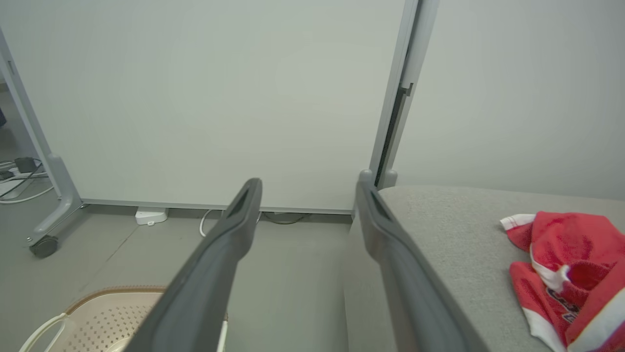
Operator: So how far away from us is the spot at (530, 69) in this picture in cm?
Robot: 57.1
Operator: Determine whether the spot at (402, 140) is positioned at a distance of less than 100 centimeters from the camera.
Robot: Yes
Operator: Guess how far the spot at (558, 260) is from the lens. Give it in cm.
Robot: 23.5
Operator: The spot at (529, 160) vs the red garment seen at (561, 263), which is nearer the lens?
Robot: red garment seen at (561, 263)
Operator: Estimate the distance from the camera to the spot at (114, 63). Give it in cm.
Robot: 55.4
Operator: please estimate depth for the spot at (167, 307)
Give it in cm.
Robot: 5.5
